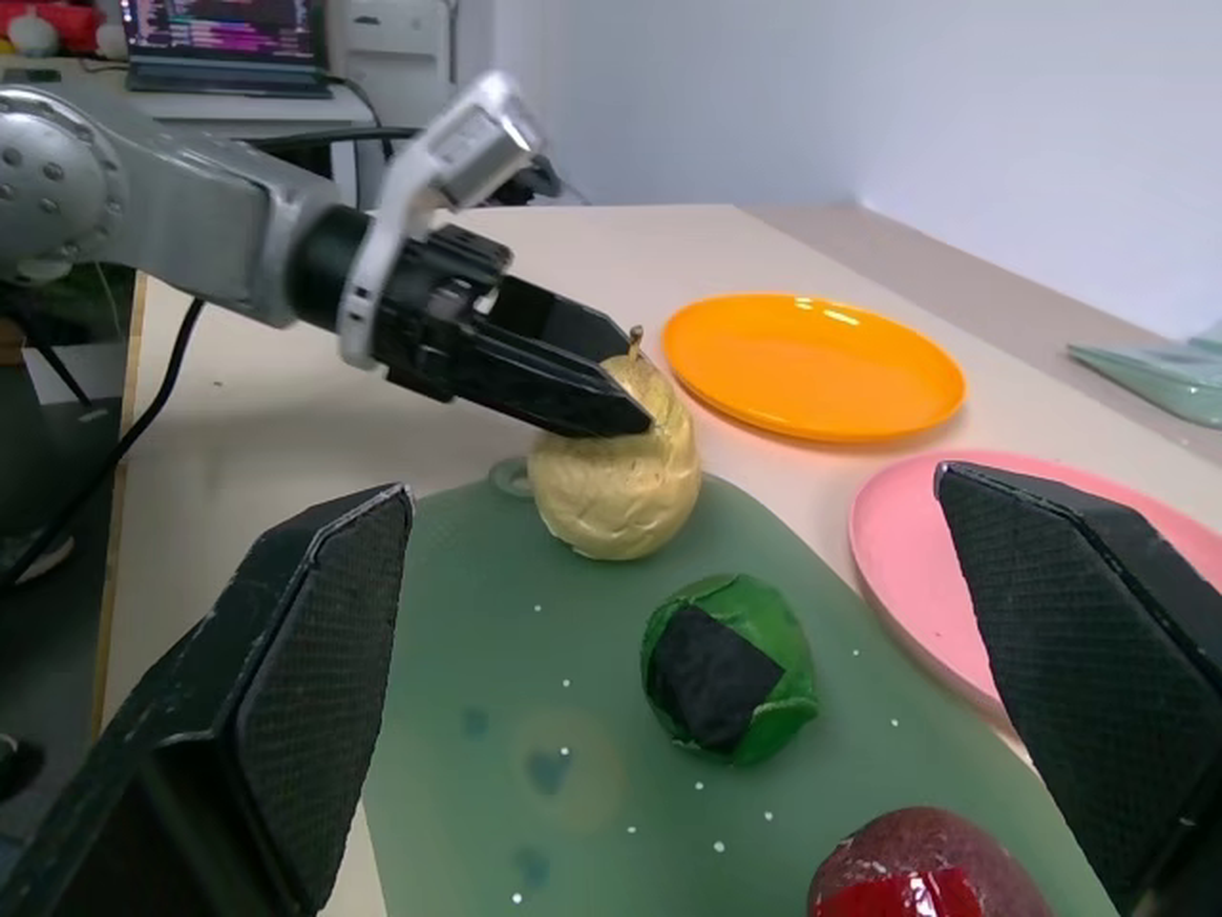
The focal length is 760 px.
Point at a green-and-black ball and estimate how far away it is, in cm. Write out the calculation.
Pixel: (728, 669)
Opposite edges: (691, 585), (765, 757)
Size in the image = √((765 − 691)² + (757 − 585)²) = 187 px
Actual size ≈ 5.6 cm
Distance from the camera = focal length × actual size ÷ size in the image = 760 × 5.6 ÷ 187 = 22.8 cm
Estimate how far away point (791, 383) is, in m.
0.50
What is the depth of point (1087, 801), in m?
0.07
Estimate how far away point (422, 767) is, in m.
0.24
